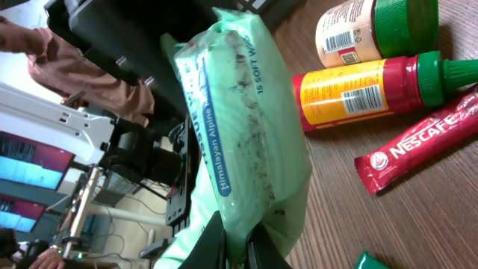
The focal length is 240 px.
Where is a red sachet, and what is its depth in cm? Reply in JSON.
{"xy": [450, 124], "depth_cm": 16.8}
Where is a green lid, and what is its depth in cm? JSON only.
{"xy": [405, 17], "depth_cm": 17.5}
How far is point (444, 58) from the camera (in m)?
0.199
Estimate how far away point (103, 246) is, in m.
2.727
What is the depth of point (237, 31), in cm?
7.9
